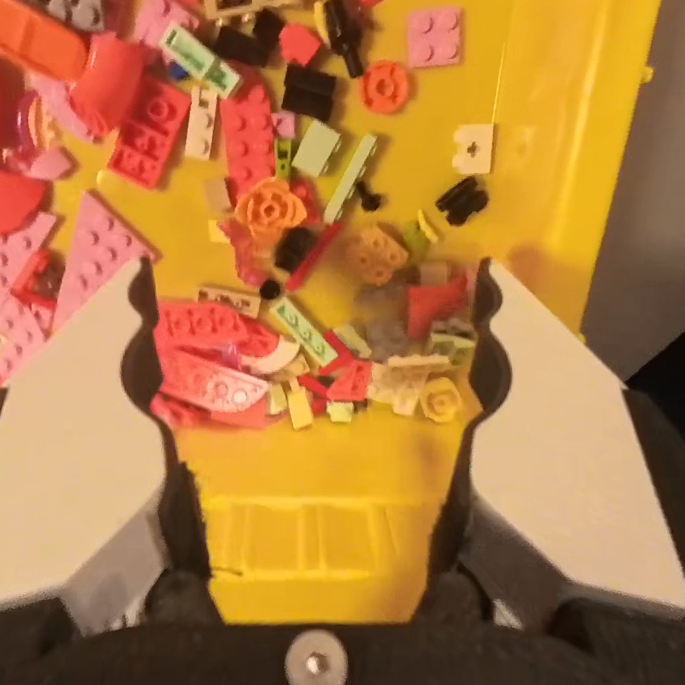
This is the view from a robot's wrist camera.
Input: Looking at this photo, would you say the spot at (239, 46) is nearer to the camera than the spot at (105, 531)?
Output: no
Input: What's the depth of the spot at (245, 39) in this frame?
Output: about 6.0 in
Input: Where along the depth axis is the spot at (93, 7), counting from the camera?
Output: about 5.5 in
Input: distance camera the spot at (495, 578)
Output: about 2.9 in
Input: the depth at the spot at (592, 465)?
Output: about 3.1 in
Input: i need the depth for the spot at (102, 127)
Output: about 6.0 in
